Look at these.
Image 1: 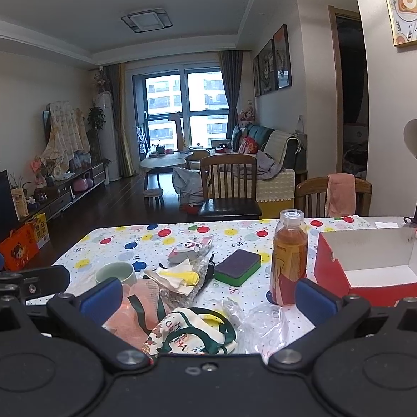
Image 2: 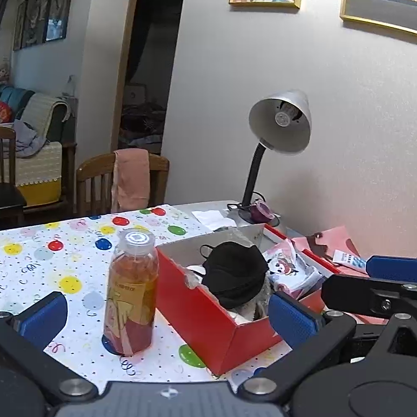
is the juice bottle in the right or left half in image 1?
right
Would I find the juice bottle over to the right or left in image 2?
left
